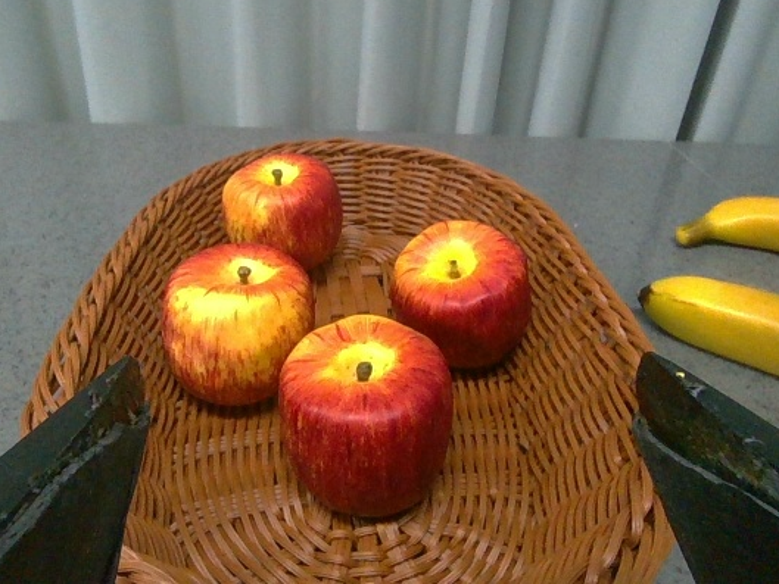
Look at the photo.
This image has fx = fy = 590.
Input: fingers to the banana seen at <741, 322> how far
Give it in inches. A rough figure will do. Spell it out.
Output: twelve inches
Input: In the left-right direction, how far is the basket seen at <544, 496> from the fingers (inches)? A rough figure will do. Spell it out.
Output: right: three inches
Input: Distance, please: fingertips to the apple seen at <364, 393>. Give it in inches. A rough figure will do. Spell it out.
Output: four inches
